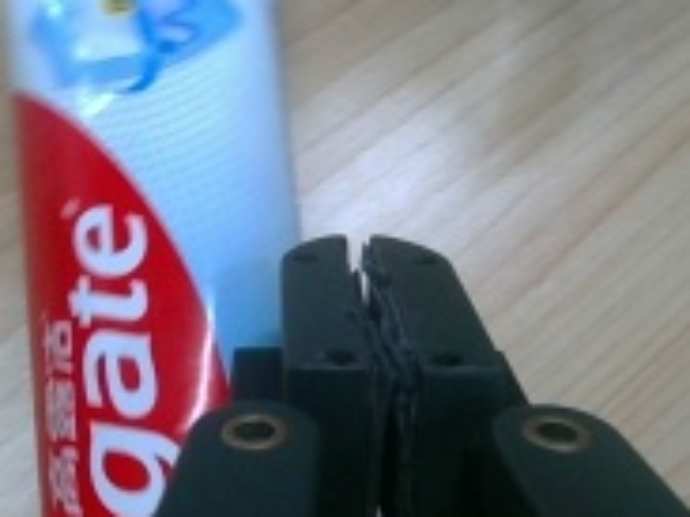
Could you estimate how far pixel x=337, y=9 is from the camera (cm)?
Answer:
Around 16.7 centimetres.
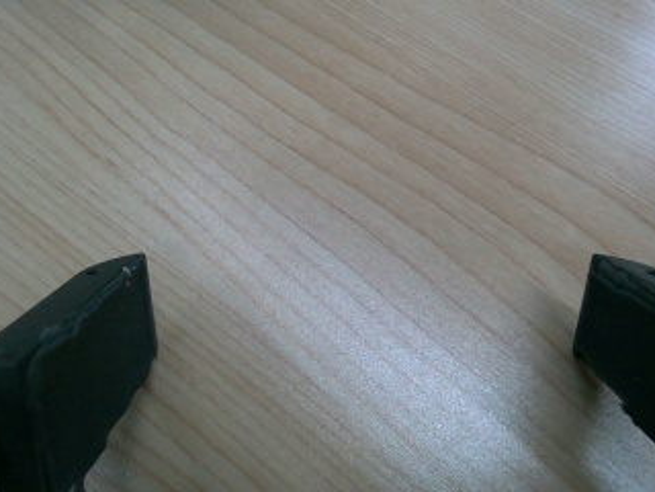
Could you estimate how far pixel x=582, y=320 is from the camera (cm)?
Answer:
Around 8.7 centimetres.
